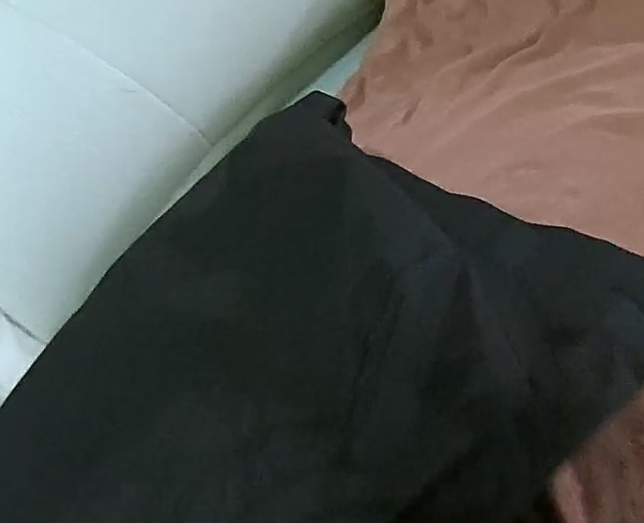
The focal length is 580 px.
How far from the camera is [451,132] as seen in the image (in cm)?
33.8

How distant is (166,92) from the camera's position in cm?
55.1

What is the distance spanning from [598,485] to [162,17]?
1.819 feet

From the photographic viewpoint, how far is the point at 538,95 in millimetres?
316

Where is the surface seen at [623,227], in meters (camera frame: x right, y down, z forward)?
(0.116, -0.019, 0.209)

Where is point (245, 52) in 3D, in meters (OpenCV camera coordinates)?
(-0.083, -0.220, 0.577)

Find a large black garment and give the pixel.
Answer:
(312,377)

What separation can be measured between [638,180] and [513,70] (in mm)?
159

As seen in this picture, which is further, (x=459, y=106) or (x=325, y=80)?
(x=325, y=80)

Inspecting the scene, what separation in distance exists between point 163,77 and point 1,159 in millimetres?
171

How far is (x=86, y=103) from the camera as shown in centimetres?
51.7

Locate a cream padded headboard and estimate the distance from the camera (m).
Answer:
(50, 57), 0.496 m

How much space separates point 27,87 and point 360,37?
1.172 ft

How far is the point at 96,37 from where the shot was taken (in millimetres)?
512

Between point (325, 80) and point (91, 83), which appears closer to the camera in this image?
point (91, 83)

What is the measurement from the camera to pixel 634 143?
240 mm

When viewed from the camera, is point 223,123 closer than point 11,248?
No

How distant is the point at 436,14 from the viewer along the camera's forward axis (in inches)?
18.44

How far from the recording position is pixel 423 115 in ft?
1.217
